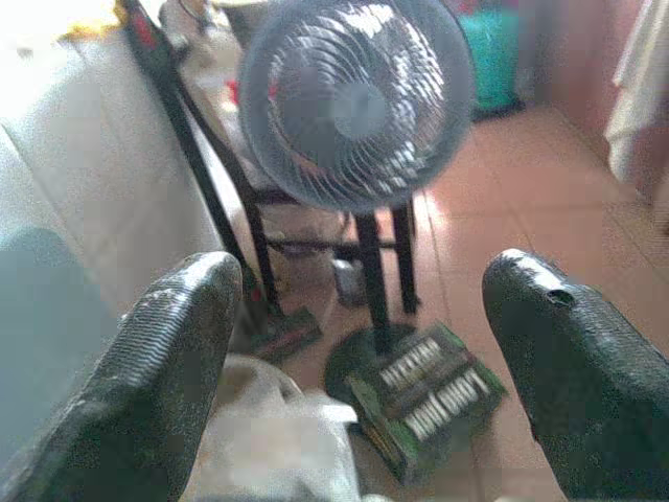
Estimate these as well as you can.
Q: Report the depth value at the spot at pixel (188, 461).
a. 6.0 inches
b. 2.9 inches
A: b. 2.9 inches
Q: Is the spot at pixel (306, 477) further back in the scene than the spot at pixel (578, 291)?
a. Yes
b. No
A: a. Yes
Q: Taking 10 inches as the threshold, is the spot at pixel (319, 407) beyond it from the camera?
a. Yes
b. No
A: a. Yes
